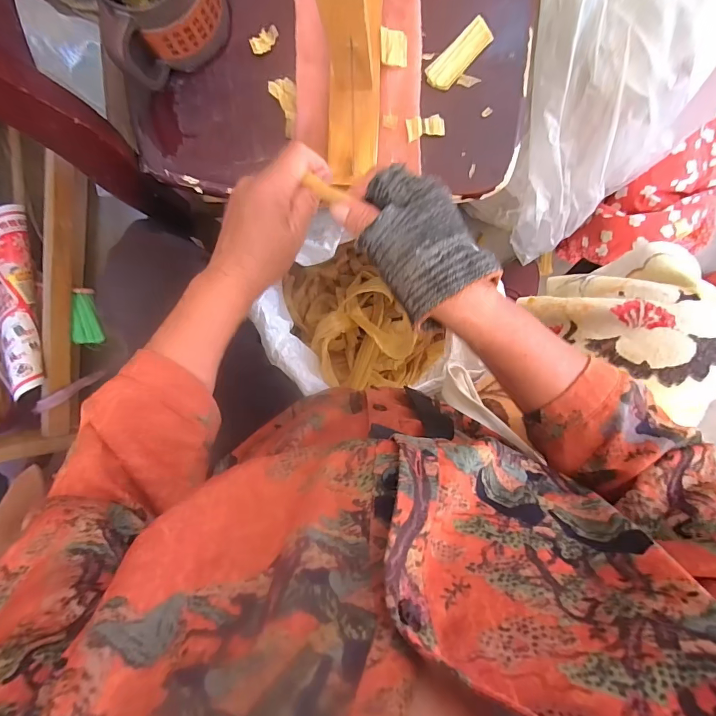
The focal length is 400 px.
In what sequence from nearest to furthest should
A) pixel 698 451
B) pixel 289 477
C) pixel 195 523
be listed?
pixel 195 523
pixel 289 477
pixel 698 451

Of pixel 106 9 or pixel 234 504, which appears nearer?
pixel 234 504

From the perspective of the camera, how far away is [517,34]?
37.4 centimetres

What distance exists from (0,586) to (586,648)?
301 mm

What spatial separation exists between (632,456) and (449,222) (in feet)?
0.615

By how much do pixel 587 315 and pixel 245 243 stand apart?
12.98 inches

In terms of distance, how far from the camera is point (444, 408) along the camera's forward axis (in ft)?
1.403

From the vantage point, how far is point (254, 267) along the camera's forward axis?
1.008 ft

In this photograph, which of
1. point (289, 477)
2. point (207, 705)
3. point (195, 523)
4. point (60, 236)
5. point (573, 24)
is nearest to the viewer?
point (207, 705)

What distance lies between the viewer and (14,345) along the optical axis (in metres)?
0.621

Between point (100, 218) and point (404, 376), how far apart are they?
0.704 metres

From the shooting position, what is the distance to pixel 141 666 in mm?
153

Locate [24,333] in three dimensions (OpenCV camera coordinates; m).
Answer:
(-0.536, -0.040, 0.632)

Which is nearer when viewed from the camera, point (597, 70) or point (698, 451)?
point (698, 451)

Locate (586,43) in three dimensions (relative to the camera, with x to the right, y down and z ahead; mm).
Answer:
(226, -310, 399)

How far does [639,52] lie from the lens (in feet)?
1.265

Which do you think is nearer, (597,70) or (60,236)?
(597,70)

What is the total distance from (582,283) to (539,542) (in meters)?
0.344

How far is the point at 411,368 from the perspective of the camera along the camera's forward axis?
68.2 centimetres

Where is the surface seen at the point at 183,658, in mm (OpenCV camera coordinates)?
(-67, 115, 152)

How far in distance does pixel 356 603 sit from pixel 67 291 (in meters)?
0.717

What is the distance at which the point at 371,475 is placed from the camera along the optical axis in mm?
216

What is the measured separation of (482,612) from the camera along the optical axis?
0.582 ft
